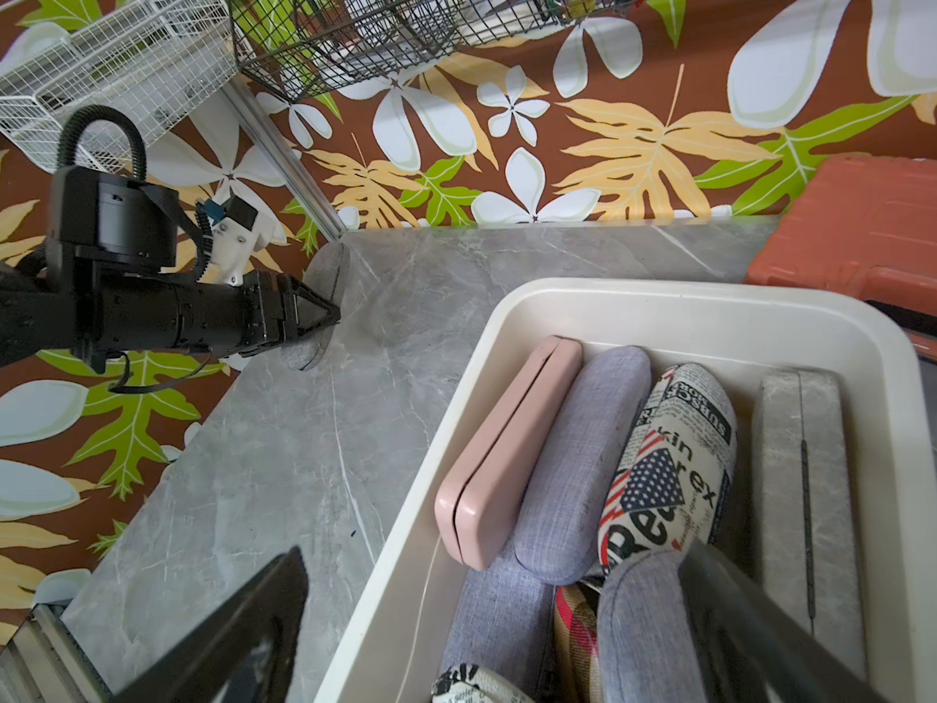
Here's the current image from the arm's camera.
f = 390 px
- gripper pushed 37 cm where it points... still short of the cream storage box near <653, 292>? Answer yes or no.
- No.
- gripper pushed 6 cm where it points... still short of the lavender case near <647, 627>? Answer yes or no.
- No.
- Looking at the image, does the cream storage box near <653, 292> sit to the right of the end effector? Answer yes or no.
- Yes.
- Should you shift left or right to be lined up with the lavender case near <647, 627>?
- right
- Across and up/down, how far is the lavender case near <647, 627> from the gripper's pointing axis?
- Right: 6.3 cm, down: 7.0 cm.
